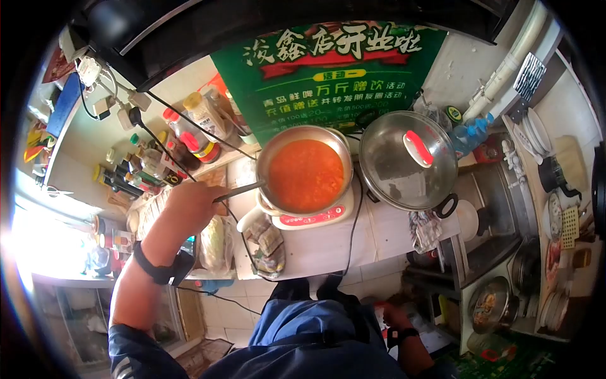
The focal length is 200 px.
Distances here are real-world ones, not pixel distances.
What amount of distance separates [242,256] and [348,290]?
3.093 feet

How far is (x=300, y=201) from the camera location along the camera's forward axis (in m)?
0.590

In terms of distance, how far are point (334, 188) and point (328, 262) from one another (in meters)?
0.246

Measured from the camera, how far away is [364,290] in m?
1.288

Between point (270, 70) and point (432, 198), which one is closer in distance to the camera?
point (270, 70)

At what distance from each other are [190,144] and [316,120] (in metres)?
0.456

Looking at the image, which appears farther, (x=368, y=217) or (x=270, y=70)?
(x=368, y=217)

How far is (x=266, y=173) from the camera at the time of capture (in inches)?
24.16

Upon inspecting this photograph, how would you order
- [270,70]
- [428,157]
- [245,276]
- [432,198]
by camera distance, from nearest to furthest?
[270,70]
[428,157]
[432,198]
[245,276]

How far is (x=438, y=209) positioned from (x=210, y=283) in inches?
50.98

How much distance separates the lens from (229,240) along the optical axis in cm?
62.4

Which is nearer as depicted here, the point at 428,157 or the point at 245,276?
the point at 428,157

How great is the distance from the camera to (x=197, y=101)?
463 millimetres

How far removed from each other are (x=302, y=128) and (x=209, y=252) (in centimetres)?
52.0

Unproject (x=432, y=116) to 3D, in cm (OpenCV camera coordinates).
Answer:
(43.8, -27.2, 56.7)

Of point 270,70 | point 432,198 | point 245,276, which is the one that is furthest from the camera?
point 245,276

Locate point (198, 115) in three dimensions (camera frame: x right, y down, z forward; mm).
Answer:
(-368, -245, 516)

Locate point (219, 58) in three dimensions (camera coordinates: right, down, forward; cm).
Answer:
(-19.9, -28.7, 31.0)

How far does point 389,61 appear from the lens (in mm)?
410

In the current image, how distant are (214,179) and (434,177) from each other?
83.1 centimetres

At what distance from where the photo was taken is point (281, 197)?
0.598 metres

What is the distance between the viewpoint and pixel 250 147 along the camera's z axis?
0.728 m

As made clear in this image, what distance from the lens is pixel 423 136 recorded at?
591 mm
